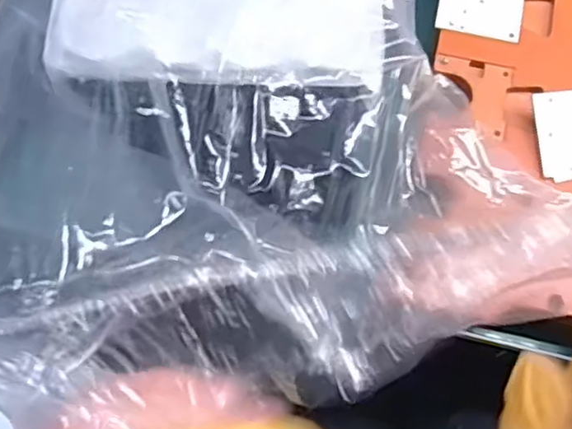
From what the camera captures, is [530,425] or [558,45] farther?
[558,45]

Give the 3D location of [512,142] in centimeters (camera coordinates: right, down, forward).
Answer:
(12.0, -3.8, 33.7)

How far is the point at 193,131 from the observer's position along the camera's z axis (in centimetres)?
19.1

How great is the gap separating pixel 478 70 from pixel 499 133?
3.9 cm

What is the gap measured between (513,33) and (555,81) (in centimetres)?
3.7

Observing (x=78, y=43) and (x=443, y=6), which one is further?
(x=443, y=6)

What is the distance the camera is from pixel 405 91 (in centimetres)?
19.6

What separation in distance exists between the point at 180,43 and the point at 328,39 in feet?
0.147

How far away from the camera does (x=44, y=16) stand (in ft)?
0.686

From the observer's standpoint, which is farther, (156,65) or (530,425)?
(156,65)

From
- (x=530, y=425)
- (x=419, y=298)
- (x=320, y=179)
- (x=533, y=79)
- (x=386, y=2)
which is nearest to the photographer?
(x=419, y=298)

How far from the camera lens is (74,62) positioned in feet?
0.670

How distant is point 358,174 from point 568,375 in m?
0.077

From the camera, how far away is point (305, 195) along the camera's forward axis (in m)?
0.184

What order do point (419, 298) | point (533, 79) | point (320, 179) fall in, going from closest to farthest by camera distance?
point (419, 298) < point (320, 179) < point (533, 79)

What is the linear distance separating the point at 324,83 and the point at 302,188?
34 mm

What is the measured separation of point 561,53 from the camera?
1.144 ft

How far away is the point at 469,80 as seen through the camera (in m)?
0.348

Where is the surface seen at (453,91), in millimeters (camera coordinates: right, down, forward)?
(60, -44, 229)

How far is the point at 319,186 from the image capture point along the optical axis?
0.184 m

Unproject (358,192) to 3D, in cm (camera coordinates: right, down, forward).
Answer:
(2.1, -0.7, 18.8)

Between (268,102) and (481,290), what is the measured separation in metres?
0.090

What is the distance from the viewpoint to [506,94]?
1.132 feet
